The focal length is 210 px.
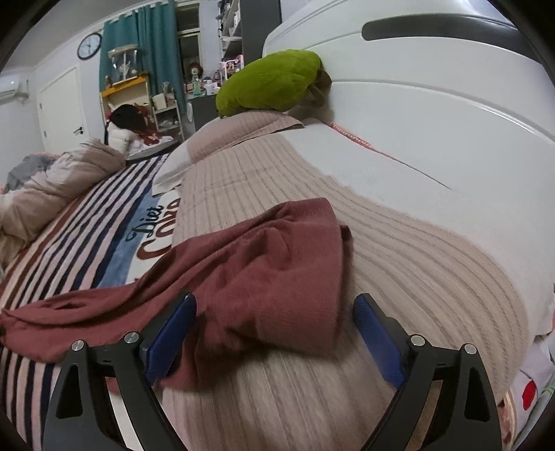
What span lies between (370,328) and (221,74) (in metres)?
2.368

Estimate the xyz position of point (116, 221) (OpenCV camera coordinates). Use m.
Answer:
(-0.418, -0.039, 0.462)

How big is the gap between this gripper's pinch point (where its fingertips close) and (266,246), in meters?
0.037

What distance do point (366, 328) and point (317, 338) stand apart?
2.5 cm

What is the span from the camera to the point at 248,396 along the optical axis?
90 mm

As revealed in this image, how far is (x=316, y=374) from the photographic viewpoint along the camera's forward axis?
92 millimetres

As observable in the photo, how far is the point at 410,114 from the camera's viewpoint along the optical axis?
10.86 inches

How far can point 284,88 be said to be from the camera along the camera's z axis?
0.430 meters

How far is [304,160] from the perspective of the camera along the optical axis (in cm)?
36.2

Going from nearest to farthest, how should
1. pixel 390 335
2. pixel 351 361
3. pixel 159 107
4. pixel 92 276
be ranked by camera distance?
1. pixel 390 335
2. pixel 351 361
3. pixel 92 276
4. pixel 159 107

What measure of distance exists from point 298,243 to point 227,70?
2.081m

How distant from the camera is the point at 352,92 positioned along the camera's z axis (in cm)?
39.7

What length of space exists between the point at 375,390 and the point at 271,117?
55.9 centimetres

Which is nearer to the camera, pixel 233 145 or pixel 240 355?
pixel 240 355

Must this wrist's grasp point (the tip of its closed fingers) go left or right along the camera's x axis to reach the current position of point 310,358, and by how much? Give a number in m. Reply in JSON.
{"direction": "right", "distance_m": 0.019}

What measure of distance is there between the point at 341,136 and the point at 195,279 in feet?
1.452

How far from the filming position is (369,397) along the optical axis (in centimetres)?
7.2

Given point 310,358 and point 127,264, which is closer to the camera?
point 310,358

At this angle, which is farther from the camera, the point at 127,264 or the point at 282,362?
the point at 127,264

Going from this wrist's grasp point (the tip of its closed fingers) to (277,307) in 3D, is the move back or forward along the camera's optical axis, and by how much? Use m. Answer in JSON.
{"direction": "back", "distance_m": 0.024}

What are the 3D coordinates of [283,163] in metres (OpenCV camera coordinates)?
(0.020, -0.129, 0.362)

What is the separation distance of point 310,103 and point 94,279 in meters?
0.655

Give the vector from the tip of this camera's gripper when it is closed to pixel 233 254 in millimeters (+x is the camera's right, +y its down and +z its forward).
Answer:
(-29, -24, 26)

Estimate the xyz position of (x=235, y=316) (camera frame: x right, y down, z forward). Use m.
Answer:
(-0.020, 0.043, 0.109)

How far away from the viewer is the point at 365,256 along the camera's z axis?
150 mm

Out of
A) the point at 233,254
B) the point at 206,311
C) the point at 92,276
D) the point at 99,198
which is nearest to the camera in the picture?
the point at 206,311

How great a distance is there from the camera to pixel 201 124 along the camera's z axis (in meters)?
1.089
